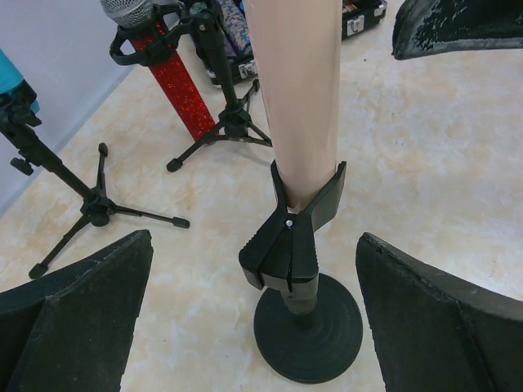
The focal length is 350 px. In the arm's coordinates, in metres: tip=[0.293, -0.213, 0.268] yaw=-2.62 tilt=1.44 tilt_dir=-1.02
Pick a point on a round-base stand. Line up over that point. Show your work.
Round-base stand: at (308, 345)
Where the gripper would land: (262, 264)
Gap right in the image ≈ 0.004 m
Gap up in the image ≈ -0.001 m
Image right, in the arm's axes = (cos(yaw), sin(yaw)) = (cos(-2.62), sin(-2.62)) = (-0.867, -0.498)
Image up, in the arm's axes = (-sin(yaw), cos(yaw)) = (0.498, -0.867)
Move = gap right · image right + gap up · image up = 0.004 · (-0.867, -0.498) + (-0.001) · (0.498, -0.867) = (-0.004, -0.001) m
Target = tip + move = (0.293, -0.213) + (-0.004, -0.001) = (0.289, -0.214) m
Distance to move = √((-0.004)² + (-0.001)²) = 0.004 m
Lined up before moving (within 0.02 m)? 0.004 < 0.02, so yes
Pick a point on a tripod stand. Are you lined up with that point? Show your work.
Tripod stand: at (14, 118)
Where the gripper would land: (262, 264)
Gap right in the image ≈ -0.235 m
Gap up in the image ≈ 0.173 m
Image right, in the arm's axes = (cos(yaw), sin(yaw)) = (cos(-2.62), sin(-2.62)) = (-0.867, -0.498)
Image up, in the arm's axes = (-sin(yaw), cos(yaw)) = (0.498, -0.867)
Move = gap right · image right + gap up · image up = -0.235 · (-0.867, -0.498) + 0.173 · (0.498, -0.867) = (0.290, -0.033) m
Target = tip + move = (0.293, -0.213) + (0.290, -0.033) = (0.583, -0.246) m
Distance to move = √(0.290² + (-0.033)²) = 0.292 m
Lined up (within 0.02 m)? 0.292 ≥ 0.02, so no
